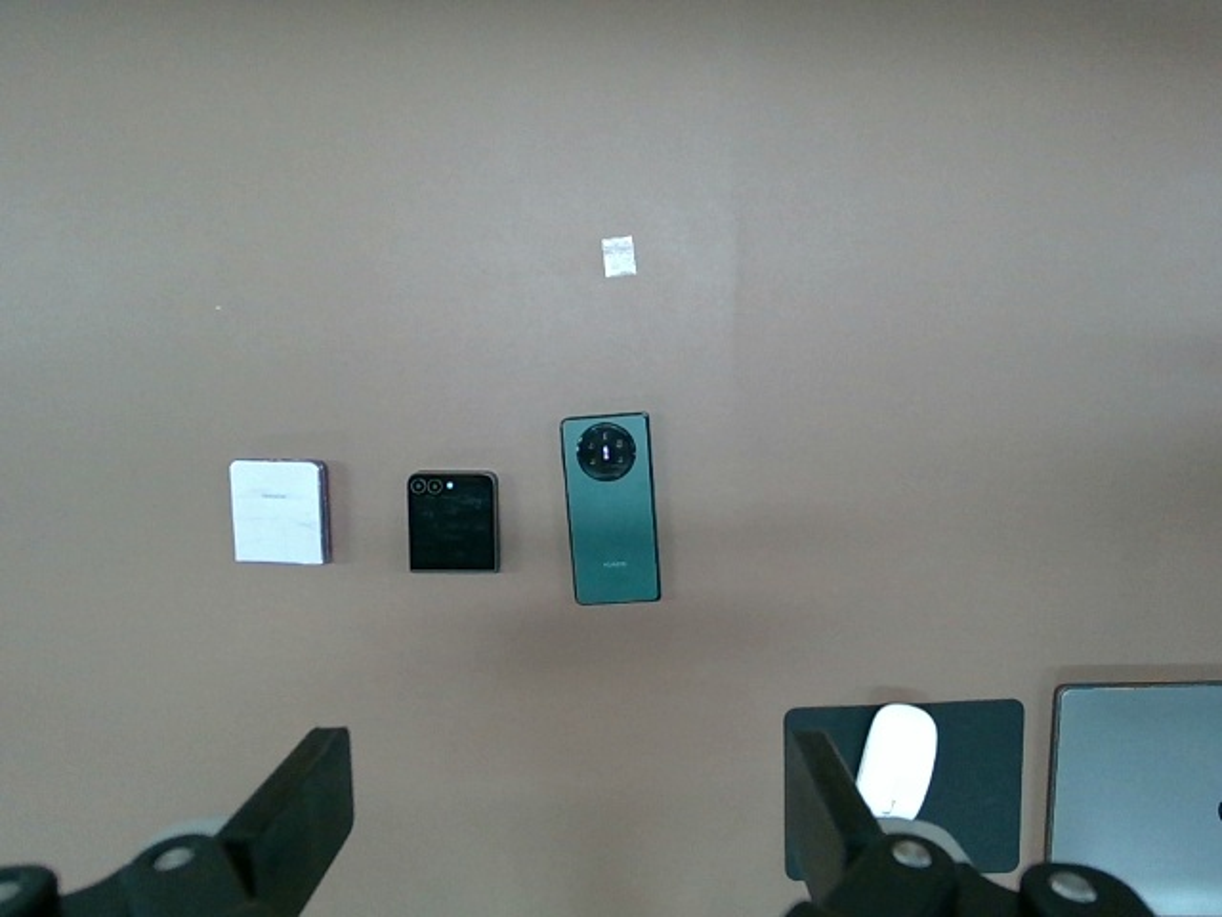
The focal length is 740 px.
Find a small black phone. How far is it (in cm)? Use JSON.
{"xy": [451, 505], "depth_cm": 60.6}
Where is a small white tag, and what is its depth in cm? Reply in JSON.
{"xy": [617, 249], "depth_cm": 58.6}
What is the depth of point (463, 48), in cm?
56.6
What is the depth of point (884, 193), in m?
0.58
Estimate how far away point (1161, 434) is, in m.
0.60
